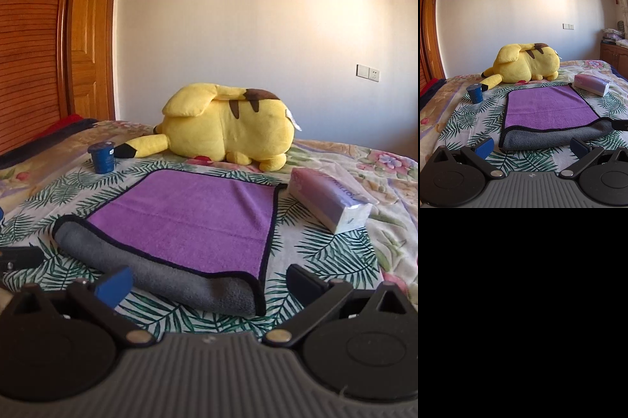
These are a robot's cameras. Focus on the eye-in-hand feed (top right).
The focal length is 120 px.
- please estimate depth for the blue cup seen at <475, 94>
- It's about 42.1 centimeters away.
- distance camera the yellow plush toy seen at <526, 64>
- It's about 60.0 centimeters away.
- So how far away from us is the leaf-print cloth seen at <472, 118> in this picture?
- Somewhere near 35.4 centimeters.
